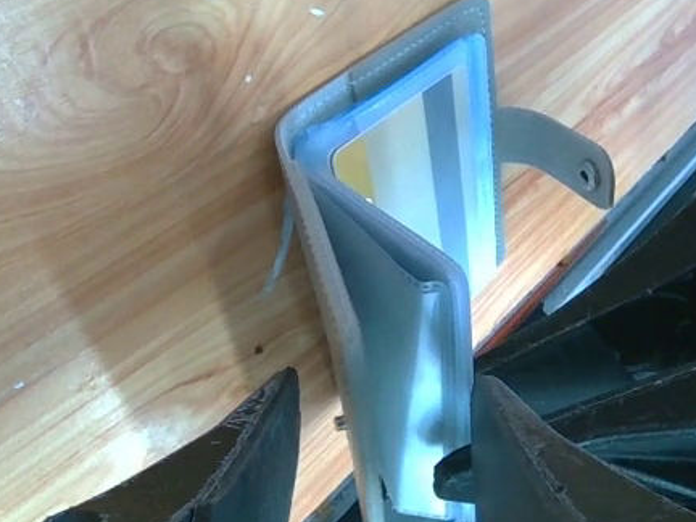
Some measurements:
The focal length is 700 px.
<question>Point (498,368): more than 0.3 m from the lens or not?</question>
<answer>no</answer>
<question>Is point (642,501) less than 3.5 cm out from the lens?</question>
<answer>no</answer>
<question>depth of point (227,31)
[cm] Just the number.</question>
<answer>15.4</answer>
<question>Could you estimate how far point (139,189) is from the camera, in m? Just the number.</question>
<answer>0.150</answer>
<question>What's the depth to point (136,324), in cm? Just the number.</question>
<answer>16.1</answer>
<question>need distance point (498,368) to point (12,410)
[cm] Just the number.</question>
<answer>10.8</answer>
